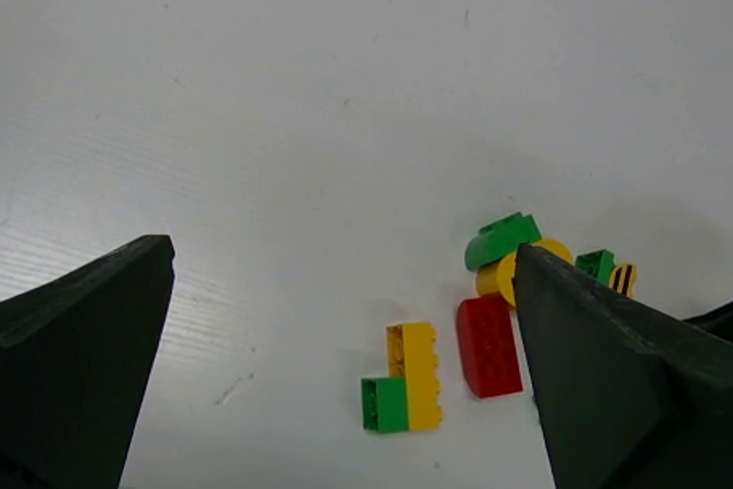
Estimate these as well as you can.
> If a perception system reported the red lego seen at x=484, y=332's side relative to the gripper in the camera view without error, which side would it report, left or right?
Right
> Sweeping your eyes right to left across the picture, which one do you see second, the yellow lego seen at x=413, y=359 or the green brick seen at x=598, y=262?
The yellow lego
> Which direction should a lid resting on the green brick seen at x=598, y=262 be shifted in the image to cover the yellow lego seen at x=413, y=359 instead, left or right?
Left
